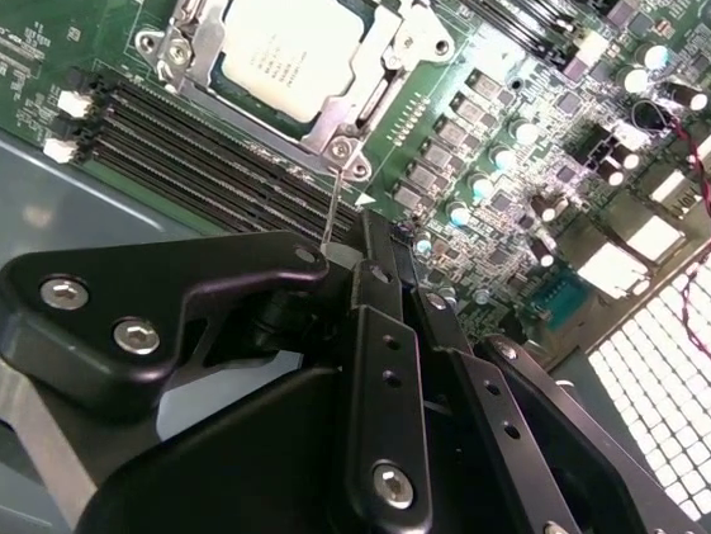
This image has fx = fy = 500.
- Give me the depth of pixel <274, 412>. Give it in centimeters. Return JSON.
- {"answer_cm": 7}
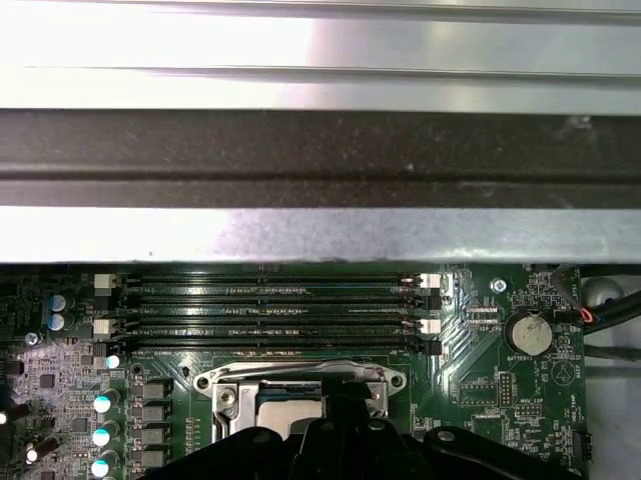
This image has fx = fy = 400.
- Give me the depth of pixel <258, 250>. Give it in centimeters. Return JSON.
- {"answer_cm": 5}
